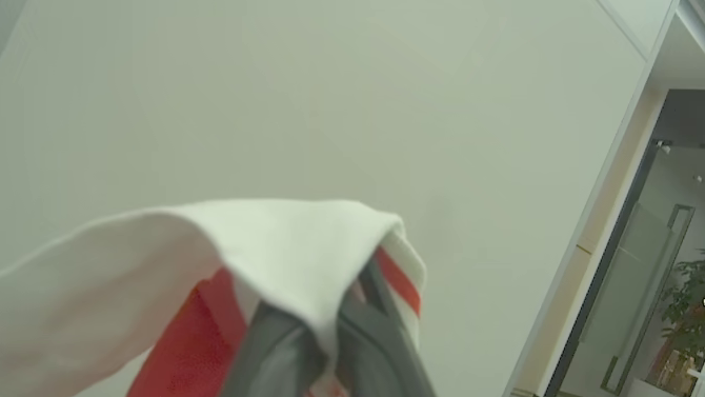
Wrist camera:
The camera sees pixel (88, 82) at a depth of 50cm.
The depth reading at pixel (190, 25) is 55cm.
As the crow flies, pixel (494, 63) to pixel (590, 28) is 25cm.
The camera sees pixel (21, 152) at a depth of 48cm.
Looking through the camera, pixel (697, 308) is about 428cm away.
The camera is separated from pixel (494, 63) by 83cm.
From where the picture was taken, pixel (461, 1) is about 76cm away.
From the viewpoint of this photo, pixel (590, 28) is 95cm away.
